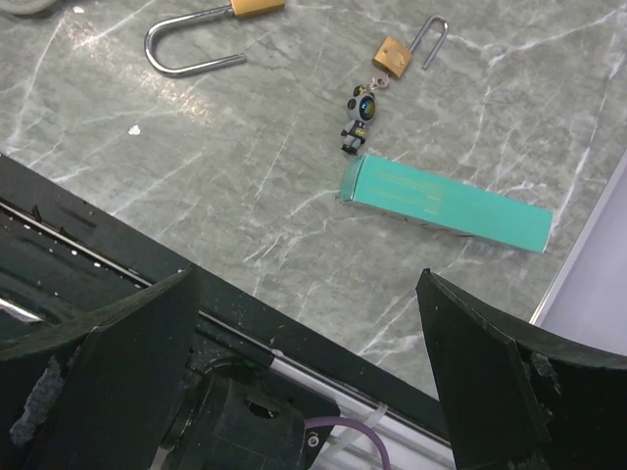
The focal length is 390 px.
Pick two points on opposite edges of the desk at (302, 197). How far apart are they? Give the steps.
True size ≈ 50.8 cm
Edge pixels: (83, 197), (598, 197)
Size in pixels = 598 - 83 = 515 px
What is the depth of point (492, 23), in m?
0.382
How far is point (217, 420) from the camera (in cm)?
21.5
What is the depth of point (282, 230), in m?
0.353
